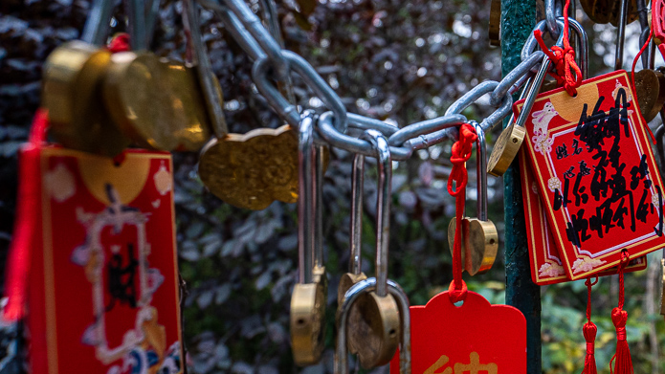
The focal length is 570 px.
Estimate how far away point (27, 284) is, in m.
0.200
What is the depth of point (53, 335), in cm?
20.2
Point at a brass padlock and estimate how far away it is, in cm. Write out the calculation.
Position in the image: (309, 254)
Edge pixels: (307, 363), (309, 111)
Size in pixels = √((309 - 307)² + (363 - 111)²) = 252 px
Actual size ≈ 9.8 cm
Depth = focal length · actual size / size in pixels = 570 · 9.8 / 252 = 22.2 cm
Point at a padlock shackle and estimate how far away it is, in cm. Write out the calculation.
Position in the image: (305, 198)
Edge pixels: (305, 282), (307, 110)
Size in pixels = √((307 - 305)² + (282 - 110)²) = 172 px
Actual size ≈ 6.7 cm
Depth = focal length · actual size / size in pixels = 570 · 6.7 / 172 = 22.2 cm
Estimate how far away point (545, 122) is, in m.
0.313
